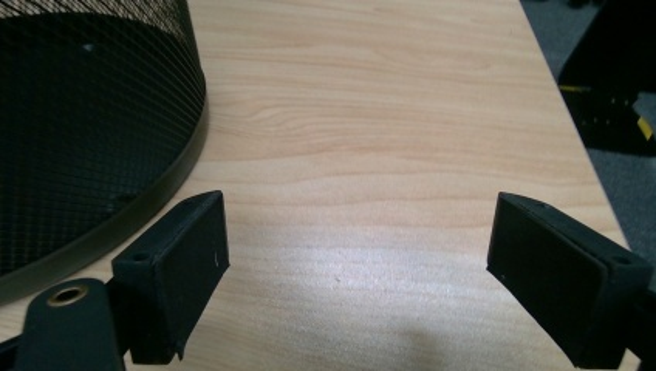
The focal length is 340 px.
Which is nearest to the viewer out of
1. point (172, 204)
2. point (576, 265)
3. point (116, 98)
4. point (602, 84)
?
point (576, 265)

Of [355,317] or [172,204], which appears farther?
[172,204]

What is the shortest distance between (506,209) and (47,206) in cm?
13.8

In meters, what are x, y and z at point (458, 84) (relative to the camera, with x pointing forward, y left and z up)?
(0.209, -0.082, 0.063)

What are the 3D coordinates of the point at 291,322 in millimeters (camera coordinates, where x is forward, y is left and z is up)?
(121, 13, -49)

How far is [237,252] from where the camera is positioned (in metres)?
0.136

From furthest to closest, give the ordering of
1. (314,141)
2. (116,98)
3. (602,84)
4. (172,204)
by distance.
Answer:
(602,84)
(314,141)
(172,204)
(116,98)

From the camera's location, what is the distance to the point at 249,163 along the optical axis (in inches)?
6.48

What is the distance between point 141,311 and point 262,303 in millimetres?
67

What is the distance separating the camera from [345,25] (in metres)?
0.248

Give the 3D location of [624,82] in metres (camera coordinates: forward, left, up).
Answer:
(1.042, -0.926, 0.320)

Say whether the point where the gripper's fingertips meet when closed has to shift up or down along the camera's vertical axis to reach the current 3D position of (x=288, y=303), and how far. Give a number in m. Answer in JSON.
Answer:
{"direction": "down", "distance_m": 0.037}

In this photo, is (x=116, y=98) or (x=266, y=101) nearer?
(x=116, y=98)

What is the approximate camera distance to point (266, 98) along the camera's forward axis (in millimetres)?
195

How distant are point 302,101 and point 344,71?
39mm

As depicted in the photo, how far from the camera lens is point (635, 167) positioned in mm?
1041

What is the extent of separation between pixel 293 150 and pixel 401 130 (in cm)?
6.0

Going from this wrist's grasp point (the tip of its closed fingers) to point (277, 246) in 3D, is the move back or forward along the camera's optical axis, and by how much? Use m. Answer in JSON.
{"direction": "forward", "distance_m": 0.026}

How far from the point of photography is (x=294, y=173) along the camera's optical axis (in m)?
0.161

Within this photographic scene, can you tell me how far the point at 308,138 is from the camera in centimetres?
17.6

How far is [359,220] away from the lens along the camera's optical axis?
14.7cm

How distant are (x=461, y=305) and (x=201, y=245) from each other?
99mm

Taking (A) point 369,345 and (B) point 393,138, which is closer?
(A) point 369,345

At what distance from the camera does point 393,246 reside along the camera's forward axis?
140 mm

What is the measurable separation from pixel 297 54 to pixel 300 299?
162 millimetres

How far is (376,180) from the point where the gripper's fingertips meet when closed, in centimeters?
5.1

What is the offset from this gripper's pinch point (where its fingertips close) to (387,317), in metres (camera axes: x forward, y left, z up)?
(0.010, -0.013, -0.042)
